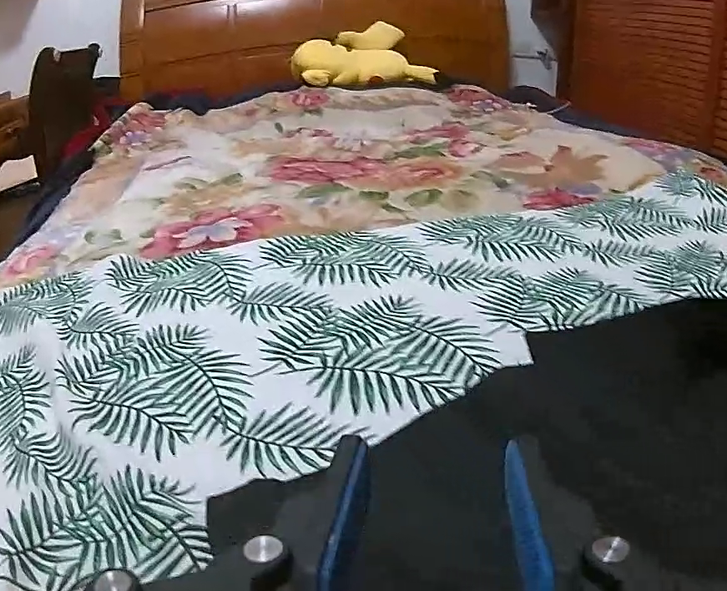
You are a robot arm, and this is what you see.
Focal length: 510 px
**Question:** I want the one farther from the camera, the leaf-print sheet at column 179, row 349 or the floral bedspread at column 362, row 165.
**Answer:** The floral bedspread.

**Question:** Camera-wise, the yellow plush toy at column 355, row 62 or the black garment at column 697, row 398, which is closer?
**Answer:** The black garment.

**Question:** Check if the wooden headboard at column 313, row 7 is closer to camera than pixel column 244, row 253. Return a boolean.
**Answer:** False

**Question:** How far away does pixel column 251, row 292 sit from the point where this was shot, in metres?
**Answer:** About 0.544 metres.

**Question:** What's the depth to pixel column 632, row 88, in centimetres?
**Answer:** About 128.0 centimetres.

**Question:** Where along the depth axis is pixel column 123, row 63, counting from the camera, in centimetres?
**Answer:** About 159.2 centimetres.

